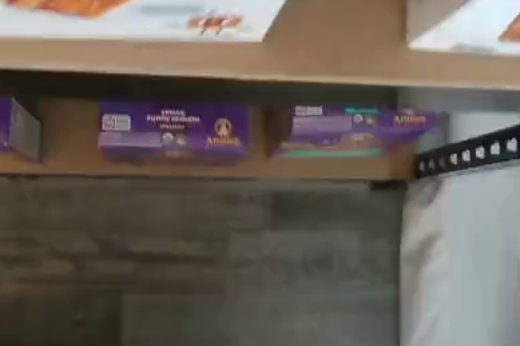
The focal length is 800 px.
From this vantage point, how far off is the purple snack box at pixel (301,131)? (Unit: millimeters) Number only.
766
